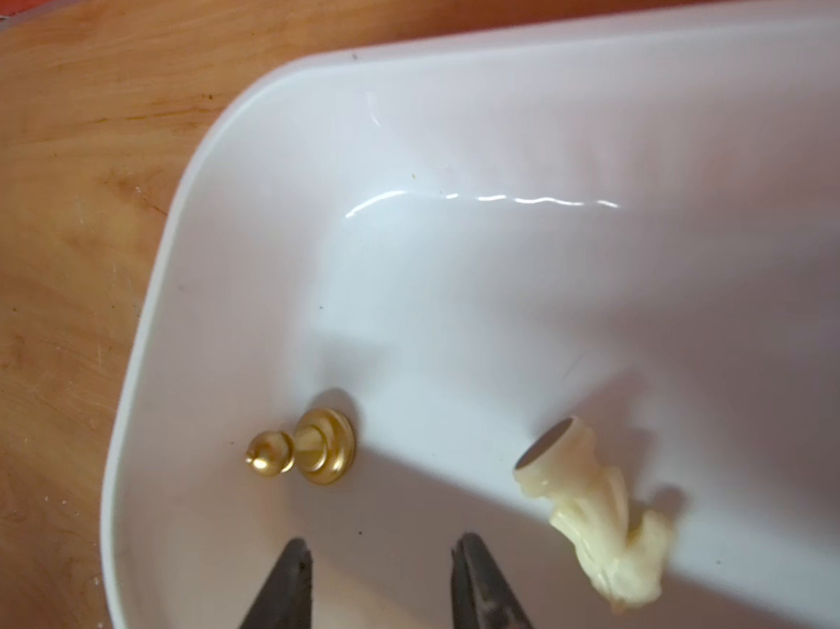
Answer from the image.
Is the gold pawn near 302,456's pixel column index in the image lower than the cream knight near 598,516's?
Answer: yes
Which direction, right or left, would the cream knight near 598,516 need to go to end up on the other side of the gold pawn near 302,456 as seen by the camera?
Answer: left
